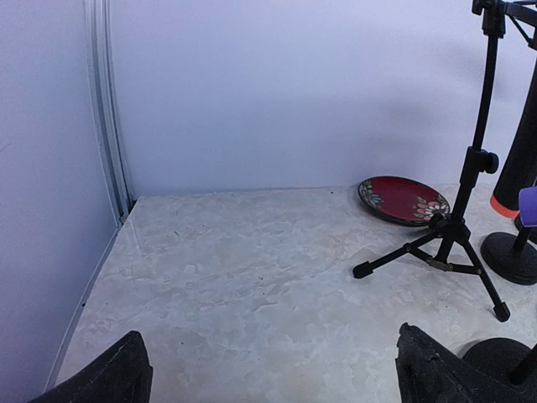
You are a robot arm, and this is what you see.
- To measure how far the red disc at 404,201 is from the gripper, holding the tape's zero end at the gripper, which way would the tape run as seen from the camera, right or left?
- Right
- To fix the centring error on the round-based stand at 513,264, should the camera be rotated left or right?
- Right
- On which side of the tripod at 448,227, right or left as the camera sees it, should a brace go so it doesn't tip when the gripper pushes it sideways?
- Right
